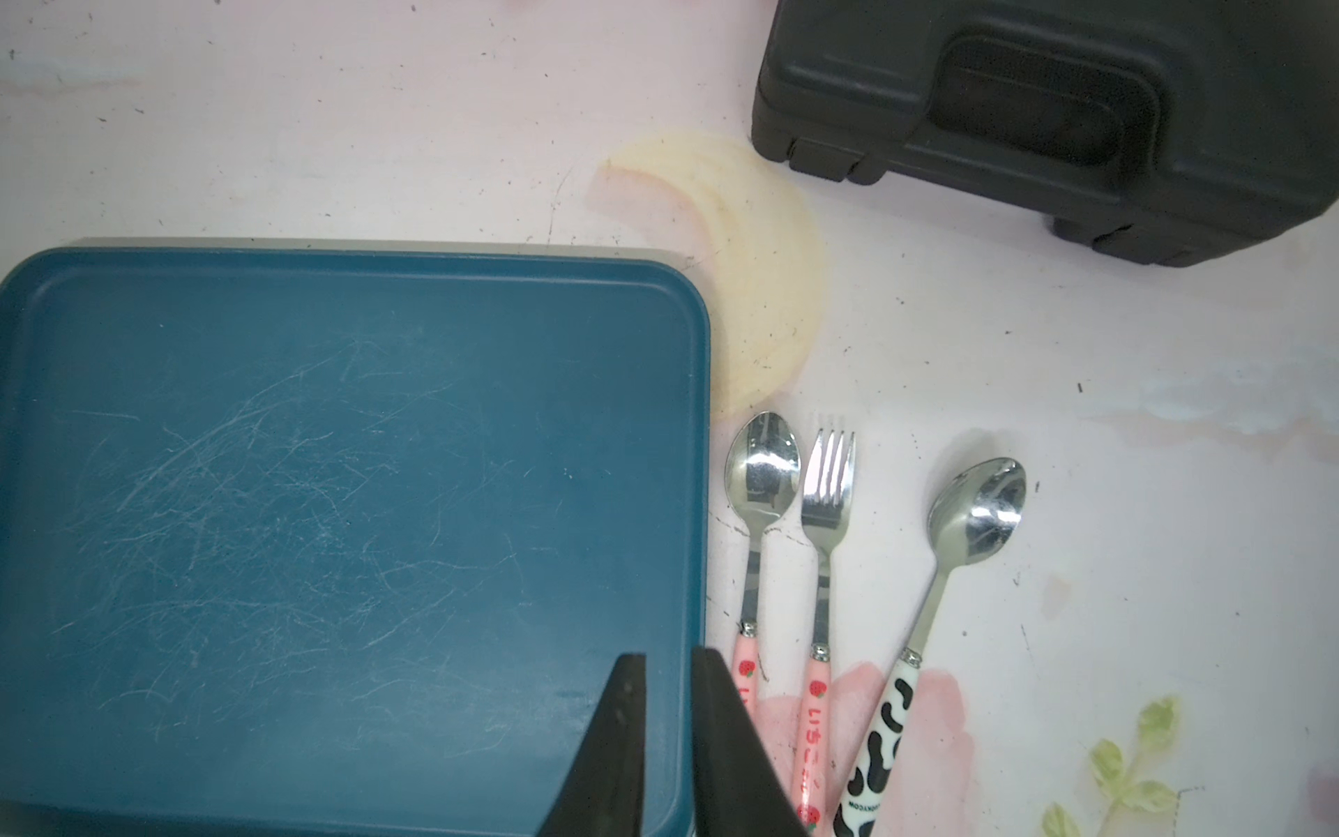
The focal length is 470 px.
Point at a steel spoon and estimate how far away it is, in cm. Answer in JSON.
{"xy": [978, 507], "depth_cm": 21.7}
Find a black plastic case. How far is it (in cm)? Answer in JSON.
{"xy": [1146, 120], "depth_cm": 19.8}
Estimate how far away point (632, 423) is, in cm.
24.0
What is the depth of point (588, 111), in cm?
26.7
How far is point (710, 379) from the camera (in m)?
0.23
